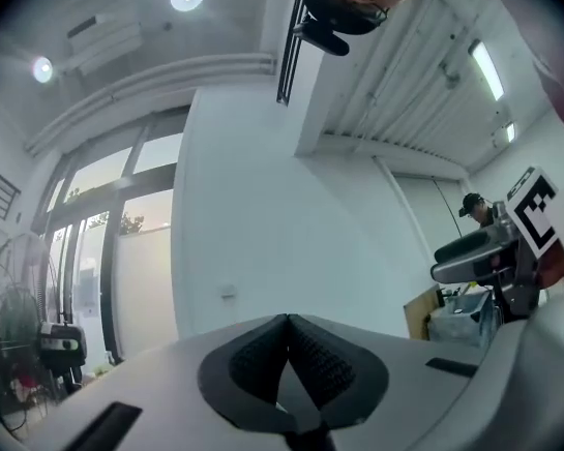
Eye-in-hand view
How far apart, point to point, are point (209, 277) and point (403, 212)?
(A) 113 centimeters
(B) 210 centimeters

(B) 210 centimeters

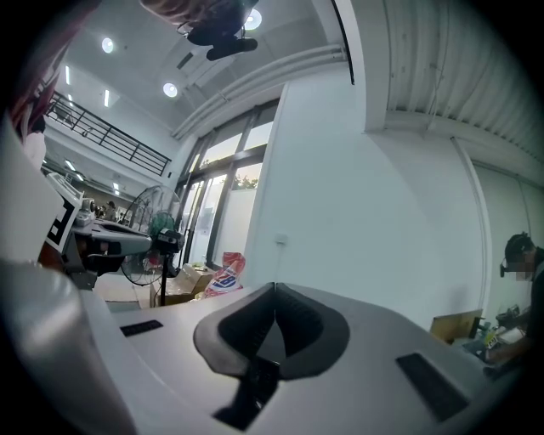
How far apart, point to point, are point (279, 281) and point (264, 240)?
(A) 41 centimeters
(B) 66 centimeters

(A) 41 centimeters

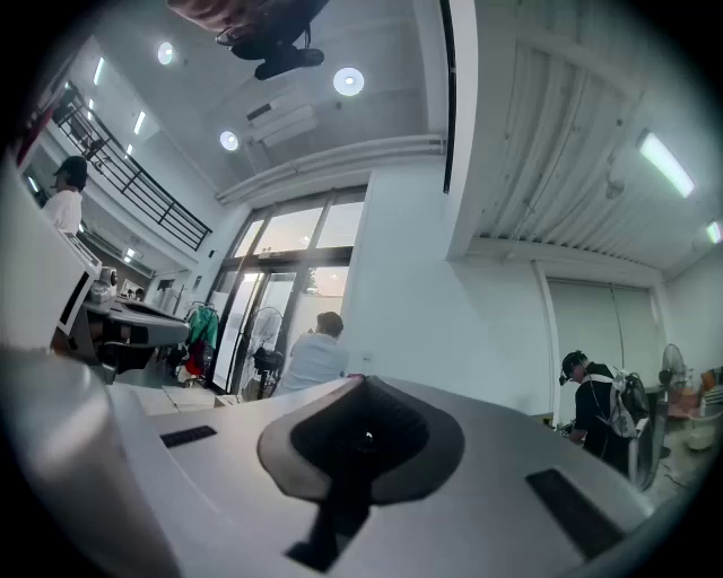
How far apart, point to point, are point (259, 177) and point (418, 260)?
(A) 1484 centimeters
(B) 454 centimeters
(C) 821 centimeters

(B) 454 centimeters

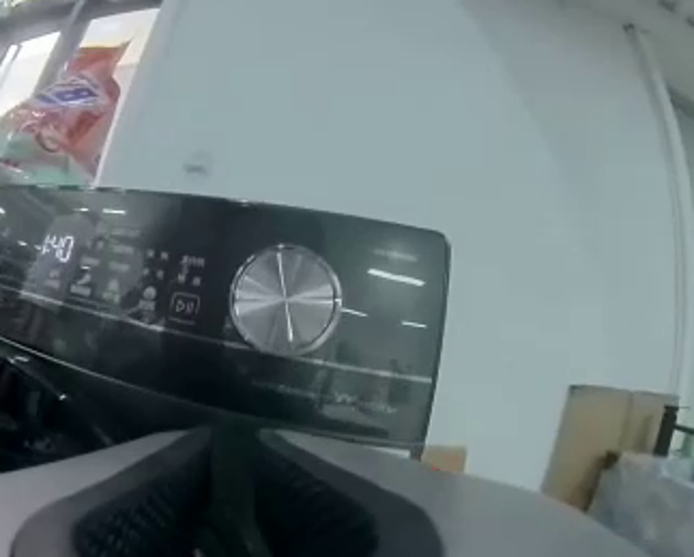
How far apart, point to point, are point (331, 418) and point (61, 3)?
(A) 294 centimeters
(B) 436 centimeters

(A) 294 centimeters

